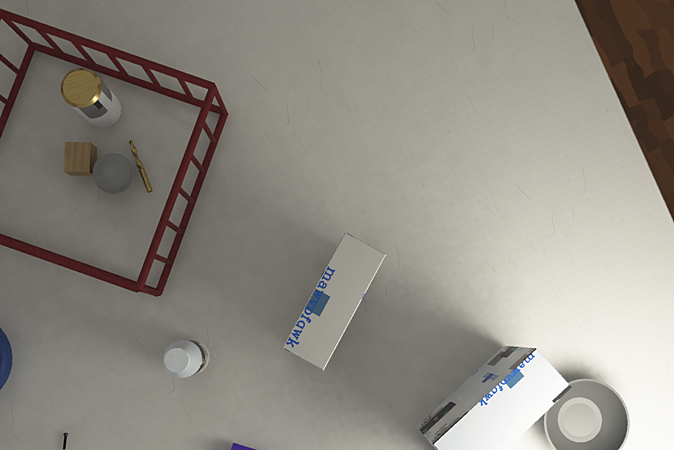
| measured depth of the bowl @ (587, 418) | 1.36 m |
| measured distance the bottle @ (186, 358) to the bowl @ (587, 418) | 0.56 m |
| the box @ (496, 402) / the ball @ (113, 173) distance | 0.59 m |
| camera range to the ball @ (113, 173) | 1.33 m |
| the box @ (496, 402) depth | 1.16 m |
| the surface at (566, 400) distance to camera | 1.36 m |
| estimated depth of the bottle @ (186, 358) | 1.21 m |
| sensor-to-surface at (4, 372) distance | 1.33 m |
